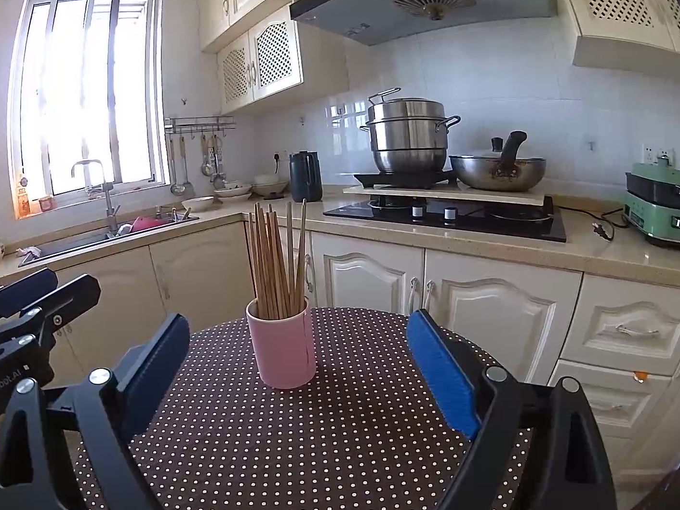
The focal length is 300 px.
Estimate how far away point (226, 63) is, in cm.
158.5
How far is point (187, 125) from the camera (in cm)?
160.1
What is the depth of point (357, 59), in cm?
129.8
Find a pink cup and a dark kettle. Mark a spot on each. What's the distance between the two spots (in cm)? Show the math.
Pink cup: pixel (284, 347), depth: about 34.3 cm
Dark kettle: pixel (302, 165), depth: about 132.3 cm
Difference across the image: about 44.4 cm
Depth difference = 132.3 - 34.3 = 98.0 cm
Straight-line distance = sqrt(difference across the image^2 + depth difference^2) = sqrt(44.4^2 + 98.0^2) = 107.6 cm
